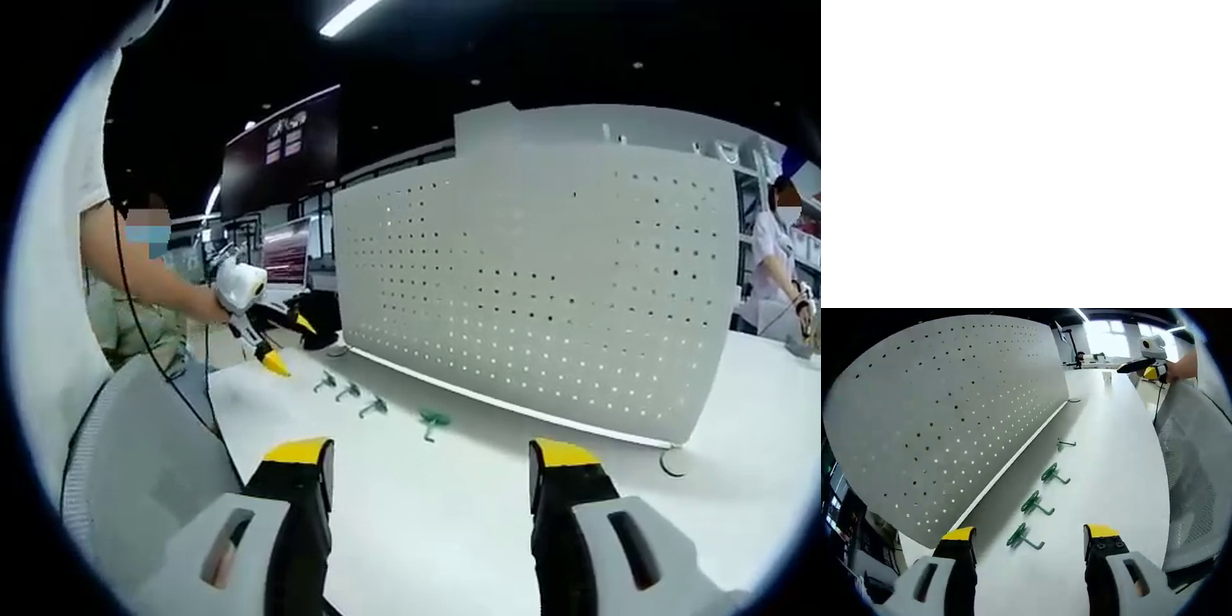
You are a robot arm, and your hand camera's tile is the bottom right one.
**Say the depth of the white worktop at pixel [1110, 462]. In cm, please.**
Maybe 23.8 centimetres.

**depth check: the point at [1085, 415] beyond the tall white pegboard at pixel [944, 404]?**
yes

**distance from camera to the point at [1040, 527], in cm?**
It's about 19.0 centimetres away.

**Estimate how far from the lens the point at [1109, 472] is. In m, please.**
Maybe 0.222 metres.

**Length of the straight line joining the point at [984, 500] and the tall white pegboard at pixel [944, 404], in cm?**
About 19.8 centimetres apart.

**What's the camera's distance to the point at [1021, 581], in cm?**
Roughly 13.2 centimetres from the viewpoint.

